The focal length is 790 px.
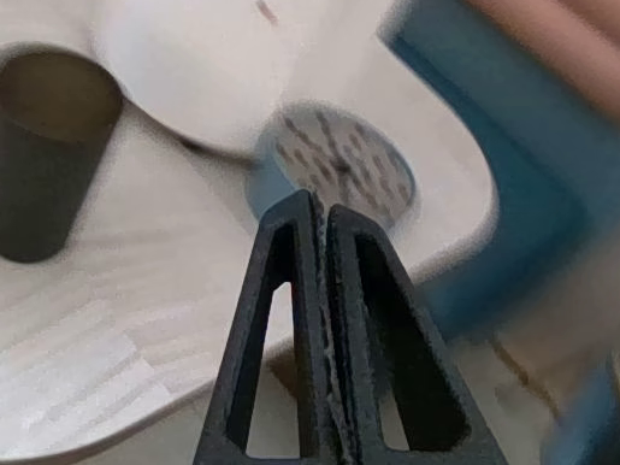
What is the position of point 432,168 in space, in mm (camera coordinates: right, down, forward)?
(114, -62, 755)

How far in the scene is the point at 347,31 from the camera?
0.577 m

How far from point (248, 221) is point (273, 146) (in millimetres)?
59

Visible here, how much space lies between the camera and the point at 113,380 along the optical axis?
0.450m

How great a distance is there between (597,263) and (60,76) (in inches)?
51.44

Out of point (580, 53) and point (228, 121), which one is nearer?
point (228, 121)

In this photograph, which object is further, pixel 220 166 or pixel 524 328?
pixel 524 328

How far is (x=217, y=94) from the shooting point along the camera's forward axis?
22.49 inches

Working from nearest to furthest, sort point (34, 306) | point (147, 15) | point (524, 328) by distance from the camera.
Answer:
1. point (34, 306)
2. point (147, 15)
3. point (524, 328)

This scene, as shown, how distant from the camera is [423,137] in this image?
78.2cm

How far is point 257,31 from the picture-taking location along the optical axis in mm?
535

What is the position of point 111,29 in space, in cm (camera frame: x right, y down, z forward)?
(-15.4, -15.8, 59.6)

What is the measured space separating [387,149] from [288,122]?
0.087m

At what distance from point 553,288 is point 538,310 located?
0.217 feet

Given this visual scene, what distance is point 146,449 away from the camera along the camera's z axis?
1260 millimetres

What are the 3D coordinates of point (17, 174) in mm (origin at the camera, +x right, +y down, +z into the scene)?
(-162, -33, 419)

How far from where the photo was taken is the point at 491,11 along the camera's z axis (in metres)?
1.408

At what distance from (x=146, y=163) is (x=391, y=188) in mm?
190

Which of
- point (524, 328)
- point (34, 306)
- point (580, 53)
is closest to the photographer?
point (34, 306)

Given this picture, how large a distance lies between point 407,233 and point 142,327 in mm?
265

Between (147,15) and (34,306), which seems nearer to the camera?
(34,306)

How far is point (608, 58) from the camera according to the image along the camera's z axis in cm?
132.3

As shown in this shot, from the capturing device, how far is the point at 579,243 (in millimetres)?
1534
